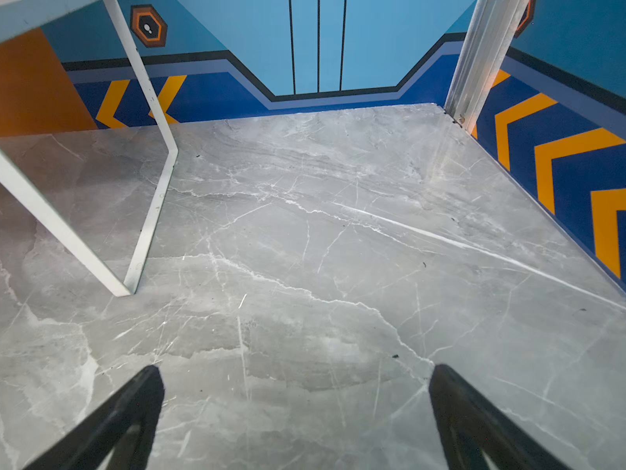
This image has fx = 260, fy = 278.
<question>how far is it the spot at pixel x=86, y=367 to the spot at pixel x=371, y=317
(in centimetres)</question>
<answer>19.4</answer>
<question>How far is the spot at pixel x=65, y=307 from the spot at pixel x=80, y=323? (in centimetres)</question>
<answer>2.3</answer>
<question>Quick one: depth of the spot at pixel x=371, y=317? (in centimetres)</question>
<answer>19.2</answer>
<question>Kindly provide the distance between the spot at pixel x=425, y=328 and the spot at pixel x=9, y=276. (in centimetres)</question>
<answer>34.0</answer>
